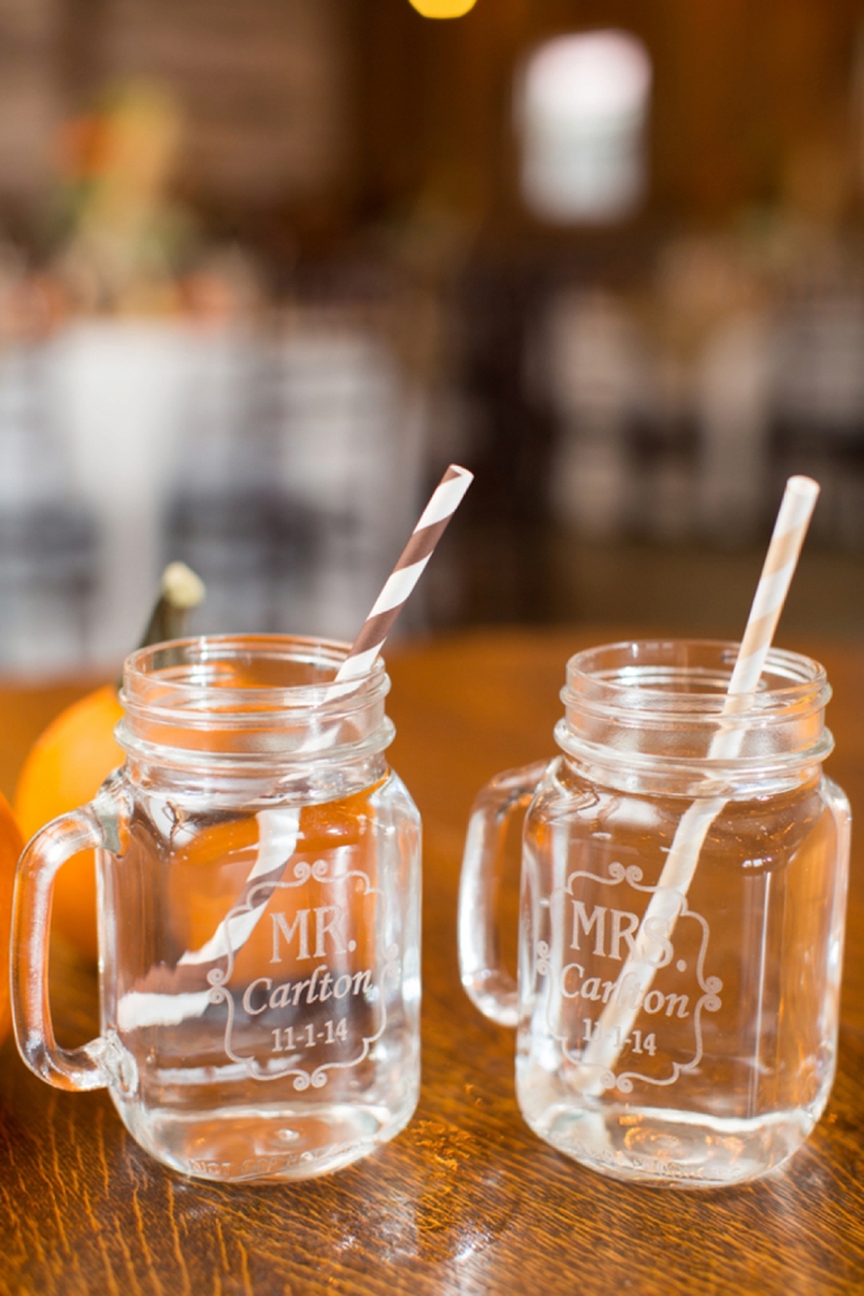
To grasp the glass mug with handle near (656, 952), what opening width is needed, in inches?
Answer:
Around 3.8 in.
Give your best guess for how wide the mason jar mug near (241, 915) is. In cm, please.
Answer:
Around 10.1 cm.
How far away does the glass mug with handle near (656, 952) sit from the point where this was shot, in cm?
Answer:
Around 53.5 cm.
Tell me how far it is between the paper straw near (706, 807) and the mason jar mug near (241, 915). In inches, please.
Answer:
Around 4.7 in.
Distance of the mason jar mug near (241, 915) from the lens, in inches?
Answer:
Around 21.0 in.
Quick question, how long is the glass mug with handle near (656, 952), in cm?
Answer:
Around 13.6 cm.
